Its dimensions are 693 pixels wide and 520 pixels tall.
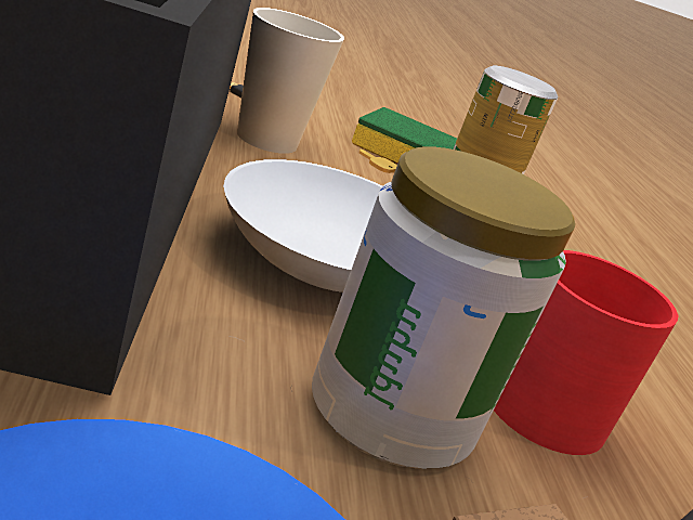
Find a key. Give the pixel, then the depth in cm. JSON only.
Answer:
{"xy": [379, 163], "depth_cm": 73.2}

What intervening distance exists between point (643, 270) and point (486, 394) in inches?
16.20

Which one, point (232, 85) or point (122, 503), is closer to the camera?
point (122, 503)

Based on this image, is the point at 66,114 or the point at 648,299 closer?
the point at 66,114

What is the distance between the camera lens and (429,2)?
185.5 cm

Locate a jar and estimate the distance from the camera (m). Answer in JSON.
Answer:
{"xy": [439, 306], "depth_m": 0.327}

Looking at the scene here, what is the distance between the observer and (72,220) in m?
0.313

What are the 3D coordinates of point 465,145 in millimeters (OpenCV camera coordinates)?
(102, -98, 675)

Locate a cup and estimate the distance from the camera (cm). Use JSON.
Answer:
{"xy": [284, 77], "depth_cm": 64.3}

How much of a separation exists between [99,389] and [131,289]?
5.5 centimetres

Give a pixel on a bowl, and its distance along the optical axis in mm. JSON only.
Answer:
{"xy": [302, 217], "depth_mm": 565}

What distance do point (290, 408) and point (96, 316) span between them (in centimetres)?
10.6

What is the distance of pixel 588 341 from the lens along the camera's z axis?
1.291 ft

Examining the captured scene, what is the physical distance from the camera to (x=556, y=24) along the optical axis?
7.524ft

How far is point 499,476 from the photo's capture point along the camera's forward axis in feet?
1.276

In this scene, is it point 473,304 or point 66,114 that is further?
point 473,304

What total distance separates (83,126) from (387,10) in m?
1.355

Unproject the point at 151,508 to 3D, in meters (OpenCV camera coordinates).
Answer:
(-0.074, 0.094, 0.295)

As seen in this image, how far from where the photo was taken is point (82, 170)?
0.303 meters

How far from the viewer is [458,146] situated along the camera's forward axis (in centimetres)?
68.4

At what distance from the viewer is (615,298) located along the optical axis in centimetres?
45.3
